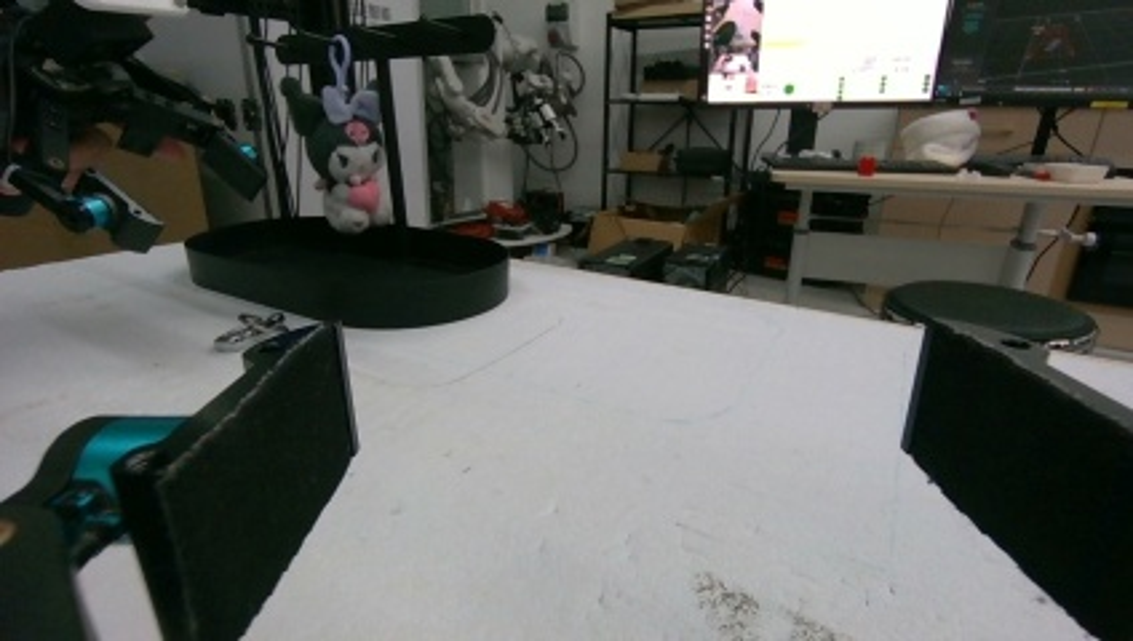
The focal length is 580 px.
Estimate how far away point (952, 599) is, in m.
0.17
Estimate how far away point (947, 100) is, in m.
1.48
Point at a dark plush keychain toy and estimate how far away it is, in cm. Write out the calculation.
Location: (335, 118)
Endpoints: (307, 149), (378, 124)
Size in pixels = √((378 - 307)² + (149 - 124)²) = 75 px
Actual size ≈ 6.0 cm
Distance from the camera = focal length · actual size / size in pixels = 580 · 6.0 / 75 = 46.4 cm
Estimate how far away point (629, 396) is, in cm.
29.0
